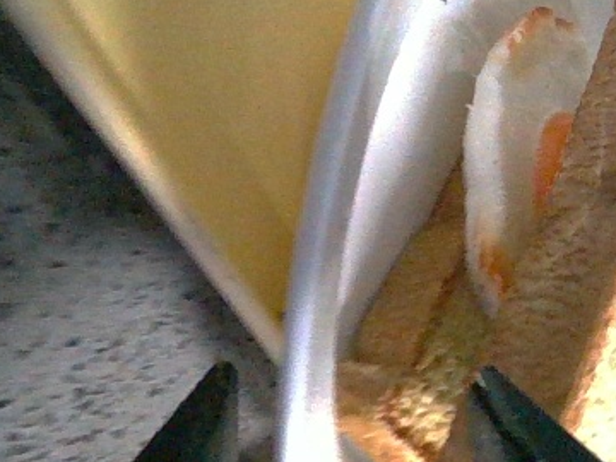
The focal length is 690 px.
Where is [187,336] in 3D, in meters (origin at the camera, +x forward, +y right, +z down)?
(0.138, -0.024, 0.021)

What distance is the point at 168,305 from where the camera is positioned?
0.435ft

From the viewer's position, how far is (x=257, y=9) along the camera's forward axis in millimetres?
132

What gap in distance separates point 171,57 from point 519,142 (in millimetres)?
75

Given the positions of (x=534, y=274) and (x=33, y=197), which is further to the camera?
(x=534, y=274)

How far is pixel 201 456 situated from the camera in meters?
0.079

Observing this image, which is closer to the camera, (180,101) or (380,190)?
(180,101)

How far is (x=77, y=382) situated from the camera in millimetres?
120

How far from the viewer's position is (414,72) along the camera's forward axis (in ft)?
0.461

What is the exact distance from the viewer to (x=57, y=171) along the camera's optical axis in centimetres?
10.9

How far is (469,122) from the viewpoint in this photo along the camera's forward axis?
5.95 inches

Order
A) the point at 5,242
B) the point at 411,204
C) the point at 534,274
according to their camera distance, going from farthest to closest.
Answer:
the point at 411,204
the point at 534,274
the point at 5,242

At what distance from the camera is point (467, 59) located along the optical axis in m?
0.154

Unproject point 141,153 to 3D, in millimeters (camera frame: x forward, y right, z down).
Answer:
(108, -27, -12)

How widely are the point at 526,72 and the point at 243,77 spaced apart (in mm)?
66

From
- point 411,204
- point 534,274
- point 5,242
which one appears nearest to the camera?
point 5,242

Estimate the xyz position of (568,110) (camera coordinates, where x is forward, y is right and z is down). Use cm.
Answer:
(15.3, 5.8, -2.7)

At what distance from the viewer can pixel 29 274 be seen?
4.28 inches

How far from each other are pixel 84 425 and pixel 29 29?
69 mm

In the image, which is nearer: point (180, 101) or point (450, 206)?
point (180, 101)

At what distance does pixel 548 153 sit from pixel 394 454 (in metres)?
0.071

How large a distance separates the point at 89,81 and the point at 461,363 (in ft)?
0.284
